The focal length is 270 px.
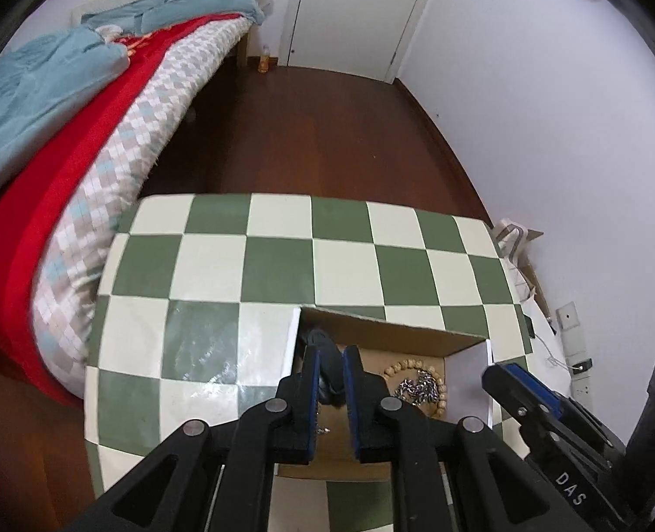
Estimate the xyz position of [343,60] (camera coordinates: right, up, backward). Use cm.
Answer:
(12.2, 156.3, -158.4)

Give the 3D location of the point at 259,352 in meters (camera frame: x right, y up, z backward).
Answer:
(-0.061, -0.077, -0.225)

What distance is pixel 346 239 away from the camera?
309 millimetres

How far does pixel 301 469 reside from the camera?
0.462ft

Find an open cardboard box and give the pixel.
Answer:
(394, 329)

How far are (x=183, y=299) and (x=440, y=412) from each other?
11.04 inches

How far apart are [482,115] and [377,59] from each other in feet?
3.669

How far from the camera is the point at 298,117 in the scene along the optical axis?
46.66 inches

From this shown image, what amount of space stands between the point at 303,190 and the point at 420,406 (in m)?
0.832

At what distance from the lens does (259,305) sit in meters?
0.247

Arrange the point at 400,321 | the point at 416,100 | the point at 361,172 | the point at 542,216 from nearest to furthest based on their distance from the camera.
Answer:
the point at 400,321 → the point at 542,216 → the point at 361,172 → the point at 416,100

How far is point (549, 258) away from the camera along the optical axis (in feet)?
2.271

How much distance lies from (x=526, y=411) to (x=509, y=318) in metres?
0.260

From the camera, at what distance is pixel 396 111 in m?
1.478

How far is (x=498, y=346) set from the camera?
0.283m

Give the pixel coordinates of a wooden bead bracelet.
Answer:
(437, 379)

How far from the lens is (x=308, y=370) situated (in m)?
0.097

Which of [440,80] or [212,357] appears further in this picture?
[440,80]

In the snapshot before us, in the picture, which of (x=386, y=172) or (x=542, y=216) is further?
(x=386, y=172)
